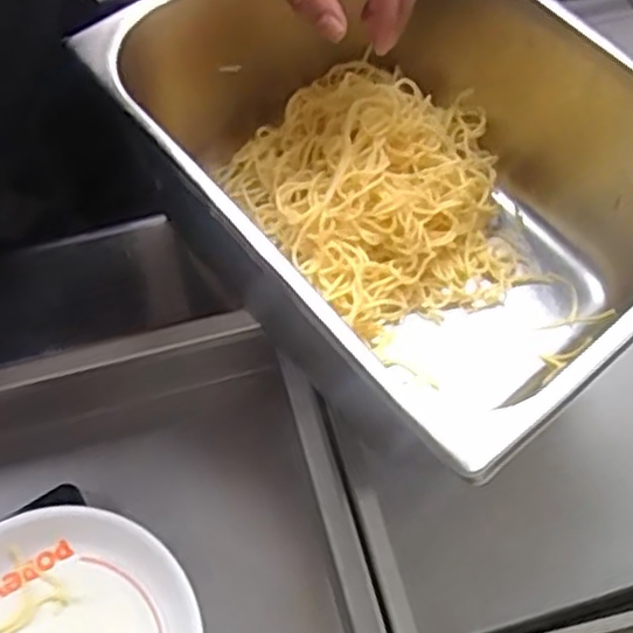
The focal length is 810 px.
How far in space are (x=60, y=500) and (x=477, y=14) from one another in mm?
431

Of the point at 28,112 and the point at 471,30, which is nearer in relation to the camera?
the point at 28,112

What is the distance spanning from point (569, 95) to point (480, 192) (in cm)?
8.7

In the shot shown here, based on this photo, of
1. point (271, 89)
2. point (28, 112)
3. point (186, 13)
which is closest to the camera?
point (28, 112)

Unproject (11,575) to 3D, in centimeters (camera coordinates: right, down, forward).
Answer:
(-19.0, 16.1, 51.1)

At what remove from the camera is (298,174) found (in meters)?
0.543

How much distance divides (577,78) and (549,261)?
130 millimetres

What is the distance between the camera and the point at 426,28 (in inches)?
23.27

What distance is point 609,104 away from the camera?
1.602 ft

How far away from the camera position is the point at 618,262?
0.546 meters

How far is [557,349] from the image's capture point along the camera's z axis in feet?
1.808

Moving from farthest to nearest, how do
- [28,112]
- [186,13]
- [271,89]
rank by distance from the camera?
[271,89] → [186,13] → [28,112]

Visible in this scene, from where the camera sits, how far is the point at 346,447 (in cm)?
50.9

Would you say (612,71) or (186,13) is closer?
(612,71)

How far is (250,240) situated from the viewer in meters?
0.394

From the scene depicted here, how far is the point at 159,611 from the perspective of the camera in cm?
50.2

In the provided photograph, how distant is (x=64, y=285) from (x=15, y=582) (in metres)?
0.194

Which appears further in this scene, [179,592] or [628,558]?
[628,558]

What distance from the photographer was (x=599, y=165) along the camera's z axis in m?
0.521

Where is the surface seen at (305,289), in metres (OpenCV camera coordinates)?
(-0.005, -0.013, 0.381)

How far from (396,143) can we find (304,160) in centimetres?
6.6

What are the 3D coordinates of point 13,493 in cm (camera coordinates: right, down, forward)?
(-22.4, 13.0, 60.4)

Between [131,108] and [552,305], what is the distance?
312mm
